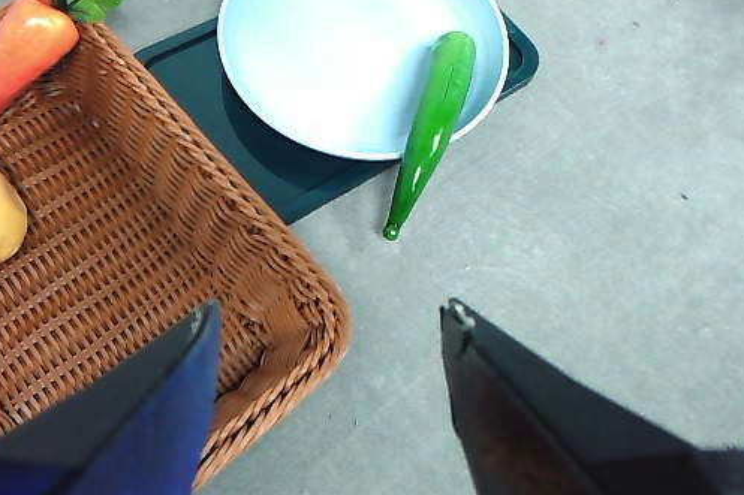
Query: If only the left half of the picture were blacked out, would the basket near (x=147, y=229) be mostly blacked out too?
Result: Yes
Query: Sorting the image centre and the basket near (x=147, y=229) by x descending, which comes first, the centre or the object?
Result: The centre
